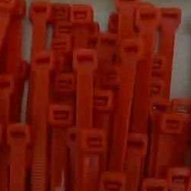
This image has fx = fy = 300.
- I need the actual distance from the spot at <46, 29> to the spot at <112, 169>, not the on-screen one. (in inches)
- 2.6 in
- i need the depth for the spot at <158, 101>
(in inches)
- 4.7 in
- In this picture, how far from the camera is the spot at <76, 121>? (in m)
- 0.113 m
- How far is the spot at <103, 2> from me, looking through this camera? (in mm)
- 134 mm
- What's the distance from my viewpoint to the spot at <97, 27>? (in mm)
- 132 mm
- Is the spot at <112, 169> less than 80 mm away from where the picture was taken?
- nope
